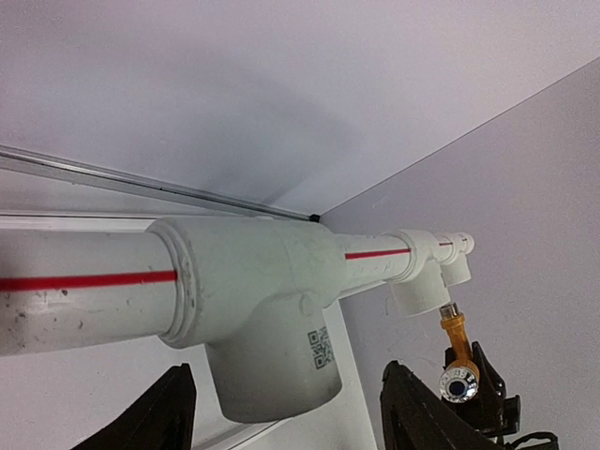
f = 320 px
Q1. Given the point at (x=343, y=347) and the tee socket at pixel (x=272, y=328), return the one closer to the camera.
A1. the tee socket at pixel (x=272, y=328)

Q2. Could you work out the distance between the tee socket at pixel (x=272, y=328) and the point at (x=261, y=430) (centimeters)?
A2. 52.3 centimeters

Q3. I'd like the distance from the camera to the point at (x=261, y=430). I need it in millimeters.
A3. 471 millimeters

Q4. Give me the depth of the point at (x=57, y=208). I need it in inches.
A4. 15.1 inches

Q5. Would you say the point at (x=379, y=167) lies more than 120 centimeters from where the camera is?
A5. no

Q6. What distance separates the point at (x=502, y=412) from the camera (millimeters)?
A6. 236 millimeters

